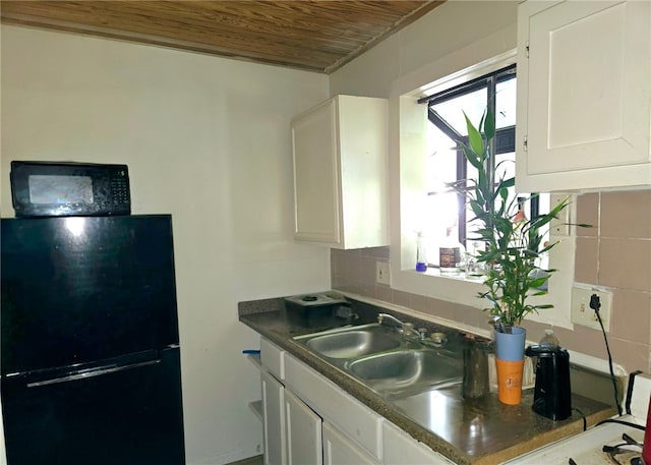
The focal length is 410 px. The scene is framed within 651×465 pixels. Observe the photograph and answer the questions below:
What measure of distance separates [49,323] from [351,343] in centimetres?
143

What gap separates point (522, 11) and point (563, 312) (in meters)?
0.95

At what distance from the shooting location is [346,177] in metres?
2.05

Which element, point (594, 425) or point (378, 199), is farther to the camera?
point (378, 199)

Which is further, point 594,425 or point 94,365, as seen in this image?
point 94,365

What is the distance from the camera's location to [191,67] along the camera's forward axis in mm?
2340

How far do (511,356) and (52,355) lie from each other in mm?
1958

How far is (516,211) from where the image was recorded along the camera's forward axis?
1624 mm

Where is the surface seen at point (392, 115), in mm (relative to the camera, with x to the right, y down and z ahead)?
(342, -600, 2105)

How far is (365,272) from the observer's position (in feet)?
7.95

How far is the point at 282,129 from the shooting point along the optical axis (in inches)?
103

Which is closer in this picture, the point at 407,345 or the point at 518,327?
the point at 518,327

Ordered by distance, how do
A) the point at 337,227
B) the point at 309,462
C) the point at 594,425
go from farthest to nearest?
1. the point at 337,227
2. the point at 309,462
3. the point at 594,425

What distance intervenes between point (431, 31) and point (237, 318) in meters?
1.87

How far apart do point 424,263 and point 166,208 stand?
1436 mm

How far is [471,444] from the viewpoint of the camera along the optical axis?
3.48 ft

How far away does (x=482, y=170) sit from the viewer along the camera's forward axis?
4.18 feet

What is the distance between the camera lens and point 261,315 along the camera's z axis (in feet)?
8.15

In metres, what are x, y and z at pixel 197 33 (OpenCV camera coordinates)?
(-0.66, -1.03, 2.12)

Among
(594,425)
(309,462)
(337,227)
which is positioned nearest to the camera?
(594,425)

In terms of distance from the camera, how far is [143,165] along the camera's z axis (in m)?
2.23

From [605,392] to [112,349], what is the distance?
207 cm

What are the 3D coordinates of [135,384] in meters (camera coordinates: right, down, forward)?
(-0.96, 0.77, 2.09)
